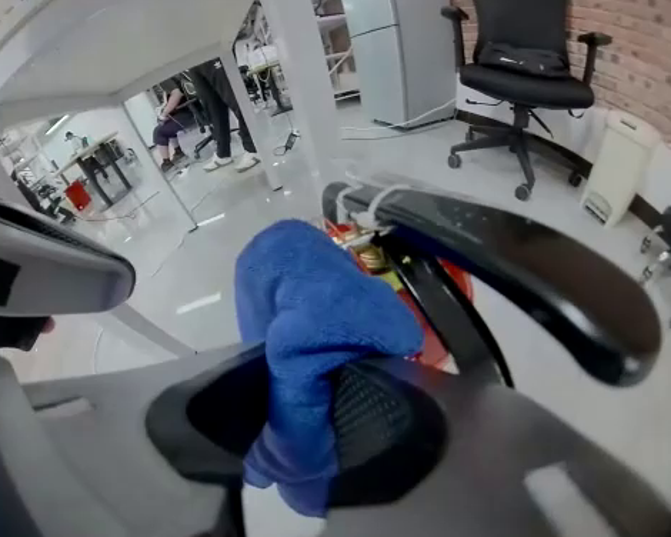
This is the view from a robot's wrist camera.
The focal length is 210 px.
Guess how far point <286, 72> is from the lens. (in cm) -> 21.4 centimeters
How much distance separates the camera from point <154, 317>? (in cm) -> 63.0 centimeters
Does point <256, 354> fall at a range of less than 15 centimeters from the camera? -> Yes
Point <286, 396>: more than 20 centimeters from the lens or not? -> No
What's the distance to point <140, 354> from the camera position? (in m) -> 0.538 meters
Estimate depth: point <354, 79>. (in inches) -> 87.3 inches
